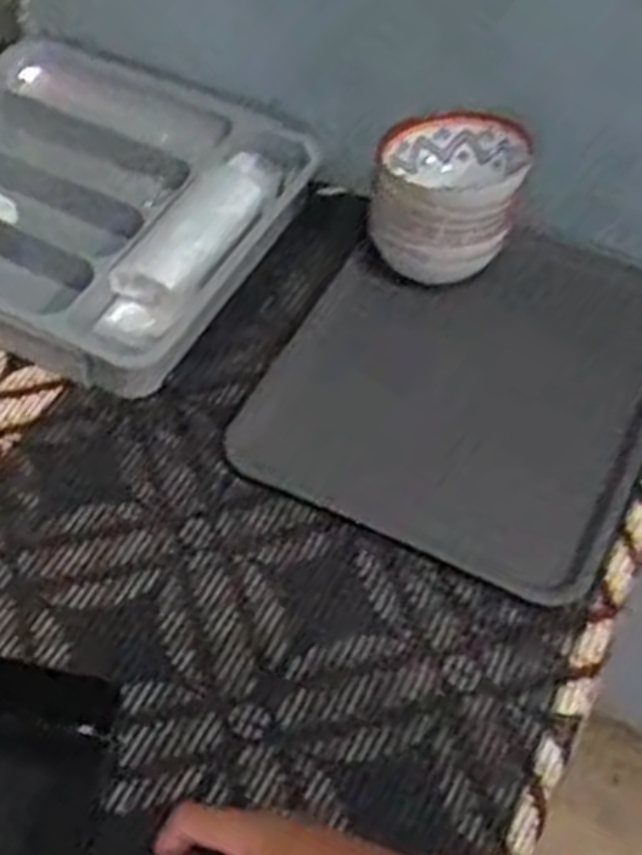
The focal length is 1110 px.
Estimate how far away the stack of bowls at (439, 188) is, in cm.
94.3
